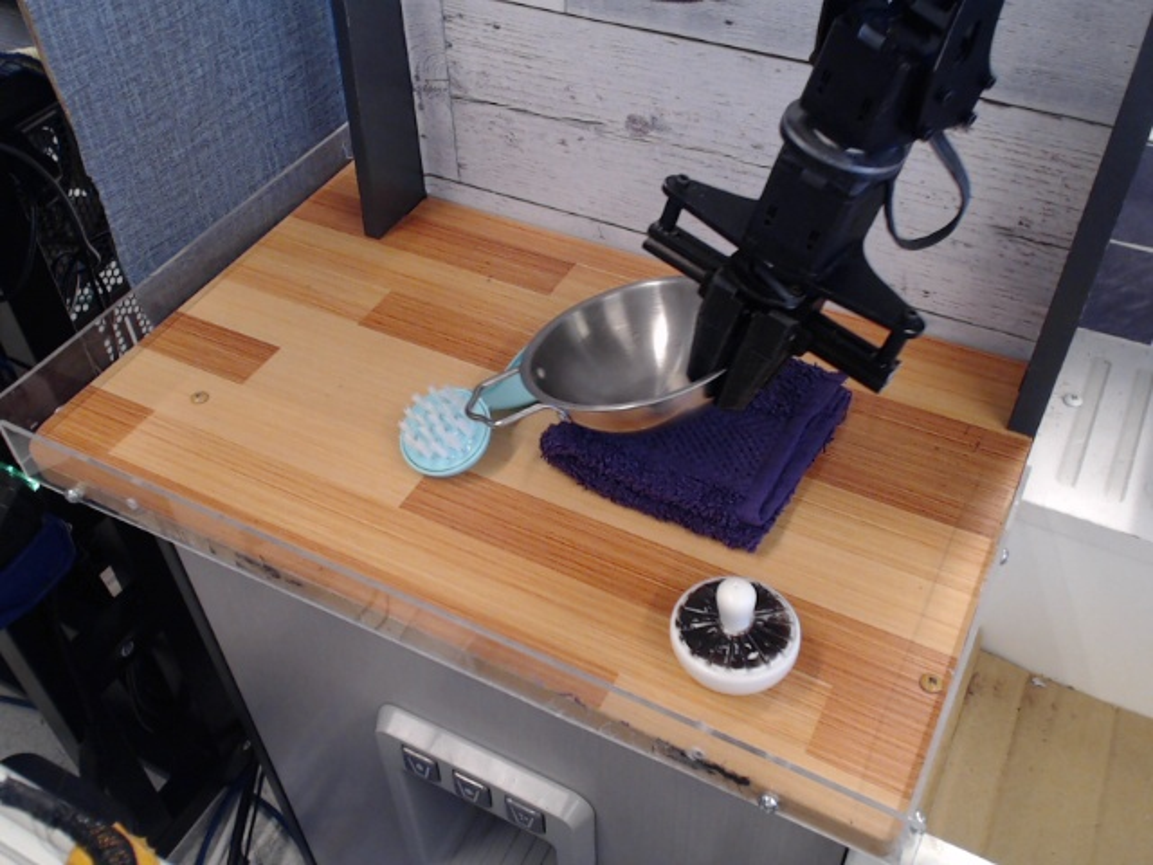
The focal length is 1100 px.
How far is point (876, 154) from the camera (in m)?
0.333
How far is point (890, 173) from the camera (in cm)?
33.5
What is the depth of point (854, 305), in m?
0.359
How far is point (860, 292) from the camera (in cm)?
36.3
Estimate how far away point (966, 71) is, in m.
0.317
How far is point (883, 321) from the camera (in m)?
0.358
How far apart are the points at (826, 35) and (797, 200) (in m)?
0.050
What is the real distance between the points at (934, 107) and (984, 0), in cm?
3.3
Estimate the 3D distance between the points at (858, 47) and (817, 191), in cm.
4.6
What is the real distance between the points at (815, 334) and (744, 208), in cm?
5.1
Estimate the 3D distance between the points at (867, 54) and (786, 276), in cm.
7.6
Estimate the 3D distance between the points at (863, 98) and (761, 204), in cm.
5.0
